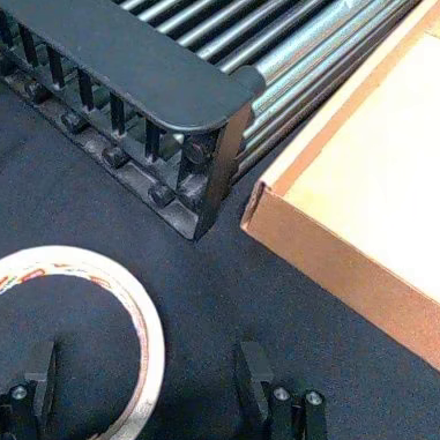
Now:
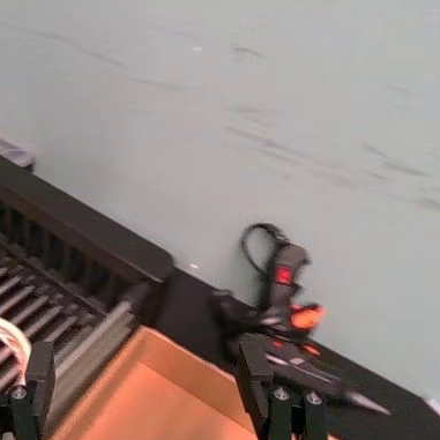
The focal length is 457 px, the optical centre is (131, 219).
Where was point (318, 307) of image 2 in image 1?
out of view
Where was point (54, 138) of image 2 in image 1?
out of view
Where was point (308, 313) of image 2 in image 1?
out of view
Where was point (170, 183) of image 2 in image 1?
out of view
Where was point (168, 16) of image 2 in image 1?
out of view
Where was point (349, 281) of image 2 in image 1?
out of view
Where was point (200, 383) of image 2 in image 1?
out of view
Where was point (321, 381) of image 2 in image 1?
out of view
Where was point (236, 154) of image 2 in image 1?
out of view
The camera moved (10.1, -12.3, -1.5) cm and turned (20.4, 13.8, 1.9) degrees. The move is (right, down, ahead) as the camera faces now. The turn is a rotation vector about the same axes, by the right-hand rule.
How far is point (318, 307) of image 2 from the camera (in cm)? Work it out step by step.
Match in image 1: out of view, so can't triangulate
Depth by eye ≈ 35.9 cm
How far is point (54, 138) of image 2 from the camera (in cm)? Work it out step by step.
Match in image 1: out of view, so can't triangulate
Depth by eye ≈ 47.3 cm
